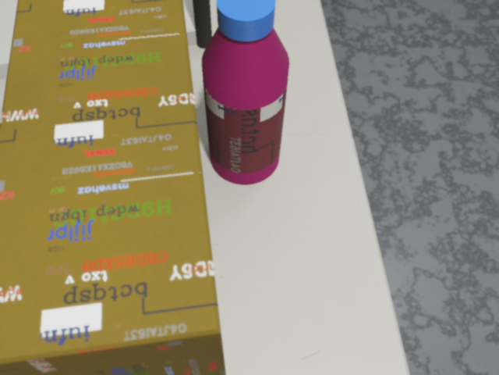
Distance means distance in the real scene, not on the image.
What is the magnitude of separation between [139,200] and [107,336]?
35 mm

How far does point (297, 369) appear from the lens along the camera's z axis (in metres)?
0.295

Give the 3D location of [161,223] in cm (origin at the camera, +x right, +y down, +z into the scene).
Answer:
(-2.2, 0.9, 12.9)

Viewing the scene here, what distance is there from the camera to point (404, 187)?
130.8 centimetres

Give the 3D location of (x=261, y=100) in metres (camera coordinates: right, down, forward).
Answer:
(0.007, -0.049, 0.289)

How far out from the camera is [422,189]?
130.5 cm

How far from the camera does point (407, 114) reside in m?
1.436

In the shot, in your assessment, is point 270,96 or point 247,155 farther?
point 247,155

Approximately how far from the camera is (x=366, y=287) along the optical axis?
0.322 meters

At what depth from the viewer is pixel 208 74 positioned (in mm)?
287

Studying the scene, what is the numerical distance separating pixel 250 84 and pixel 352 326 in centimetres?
15.4

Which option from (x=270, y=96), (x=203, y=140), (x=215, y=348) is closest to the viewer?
(x=215, y=348)

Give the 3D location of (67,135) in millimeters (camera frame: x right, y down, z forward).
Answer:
(-51, -14, 143)

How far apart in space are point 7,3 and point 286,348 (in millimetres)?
364

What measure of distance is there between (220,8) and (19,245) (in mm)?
173

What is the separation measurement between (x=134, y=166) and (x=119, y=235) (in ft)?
0.067

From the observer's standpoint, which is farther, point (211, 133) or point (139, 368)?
point (211, 133)

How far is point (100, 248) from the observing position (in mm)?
125

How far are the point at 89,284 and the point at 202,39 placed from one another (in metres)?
0.336

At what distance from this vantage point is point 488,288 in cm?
116.6

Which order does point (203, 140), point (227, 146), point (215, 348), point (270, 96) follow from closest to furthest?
point (215, 348) → point (270, 96) → point (227, 146) → point (203, 140)

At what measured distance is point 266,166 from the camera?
349 mm

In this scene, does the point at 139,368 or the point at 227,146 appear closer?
the point at 139,368
